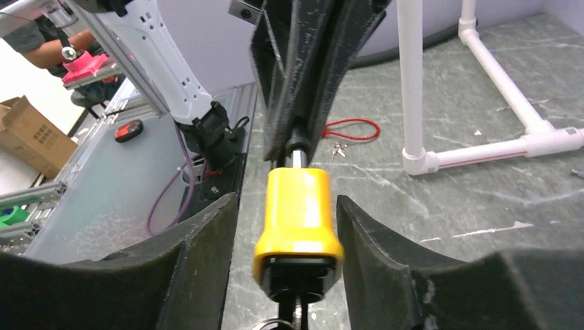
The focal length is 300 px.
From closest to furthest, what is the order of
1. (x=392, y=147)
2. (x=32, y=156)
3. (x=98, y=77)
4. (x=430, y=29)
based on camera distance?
(x=392, y=147)
(x=430, y=29)
(x=98, y=77)
(x=32, y=156)

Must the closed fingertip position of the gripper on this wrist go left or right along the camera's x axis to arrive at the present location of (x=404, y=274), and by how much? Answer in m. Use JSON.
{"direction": "right", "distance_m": 0.025}

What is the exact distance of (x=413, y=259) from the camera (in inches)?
2.76

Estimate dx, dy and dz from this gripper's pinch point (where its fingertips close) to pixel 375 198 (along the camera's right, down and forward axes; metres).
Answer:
(0.132, 0.037, 0.333)

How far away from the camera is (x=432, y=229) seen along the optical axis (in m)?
0.42

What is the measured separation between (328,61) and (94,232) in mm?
688

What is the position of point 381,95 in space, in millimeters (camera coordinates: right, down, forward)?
(182, -148, 647)

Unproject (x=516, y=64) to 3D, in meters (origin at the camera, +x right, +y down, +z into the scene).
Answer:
(0.436, -0.197, 0.590)

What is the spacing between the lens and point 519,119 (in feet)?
1.59

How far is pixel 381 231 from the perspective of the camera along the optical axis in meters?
0.10

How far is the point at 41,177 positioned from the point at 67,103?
786 millimetres

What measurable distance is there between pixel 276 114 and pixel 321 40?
1.45 inches

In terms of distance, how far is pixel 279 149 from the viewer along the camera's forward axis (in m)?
0.13

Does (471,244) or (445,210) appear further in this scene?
(445,210)

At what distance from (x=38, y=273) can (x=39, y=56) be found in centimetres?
162.2

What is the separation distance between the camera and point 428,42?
70.2 centimetres

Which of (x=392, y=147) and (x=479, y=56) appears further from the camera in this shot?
(x=479, y=56)

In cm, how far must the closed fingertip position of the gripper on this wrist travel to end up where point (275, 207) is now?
5.2

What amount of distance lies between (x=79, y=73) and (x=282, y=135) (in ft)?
4.93

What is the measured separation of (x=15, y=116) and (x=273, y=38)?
2.91 meters

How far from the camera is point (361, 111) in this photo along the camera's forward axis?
633 mm

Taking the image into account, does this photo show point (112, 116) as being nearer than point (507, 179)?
No

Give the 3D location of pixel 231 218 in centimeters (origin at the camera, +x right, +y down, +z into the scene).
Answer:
(-3.0, 2.5, 13.5)

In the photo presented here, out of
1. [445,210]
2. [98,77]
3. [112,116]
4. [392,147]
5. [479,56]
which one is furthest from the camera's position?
[98,77]

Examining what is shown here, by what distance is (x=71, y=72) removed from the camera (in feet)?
4.19

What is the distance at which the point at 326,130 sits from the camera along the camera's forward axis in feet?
2.02

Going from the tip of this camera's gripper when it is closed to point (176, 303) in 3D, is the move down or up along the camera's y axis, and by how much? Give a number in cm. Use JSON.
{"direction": "down", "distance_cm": 1.7}
